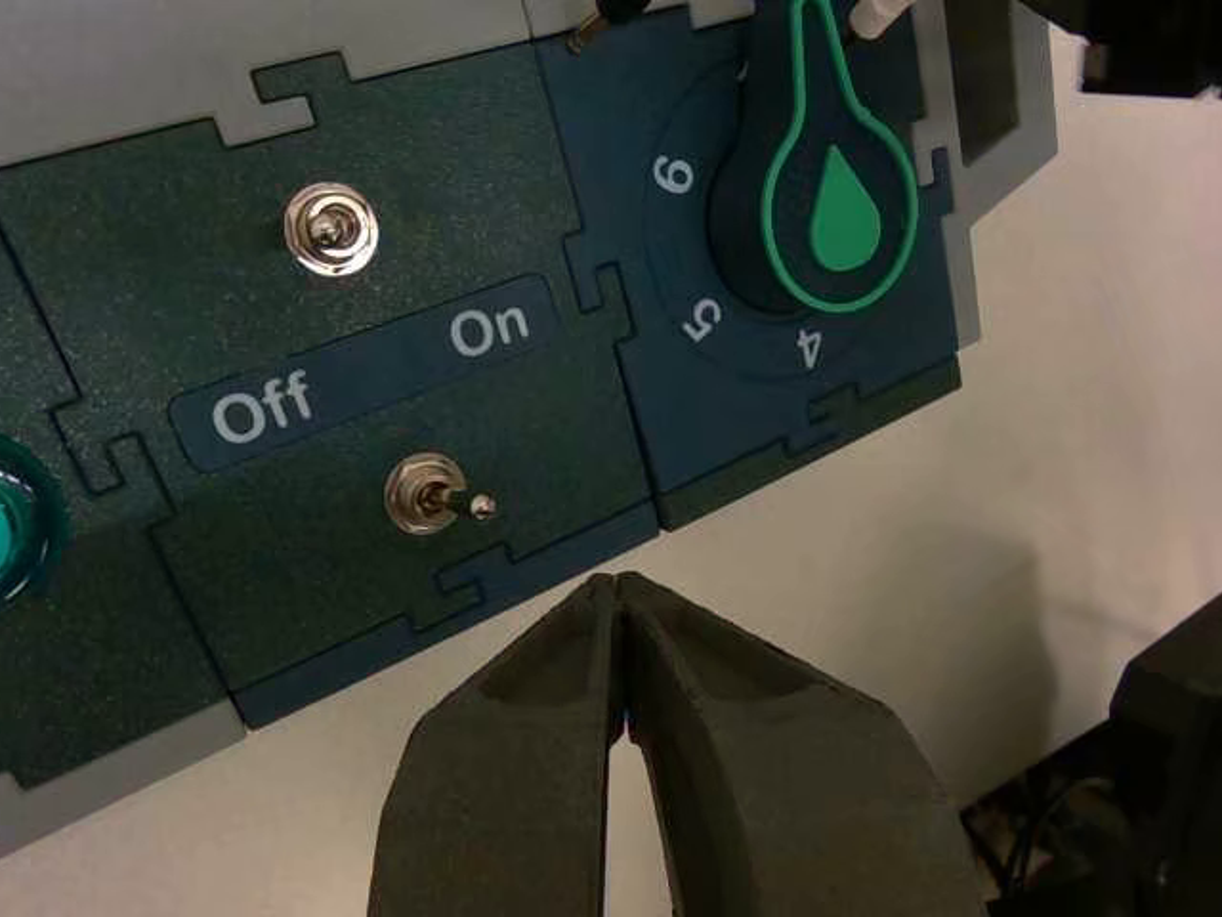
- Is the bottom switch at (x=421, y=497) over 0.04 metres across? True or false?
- False
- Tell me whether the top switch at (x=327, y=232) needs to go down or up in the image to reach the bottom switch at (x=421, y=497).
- Down
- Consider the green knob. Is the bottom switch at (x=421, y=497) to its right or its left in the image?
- Left
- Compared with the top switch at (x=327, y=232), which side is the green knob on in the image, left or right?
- Right
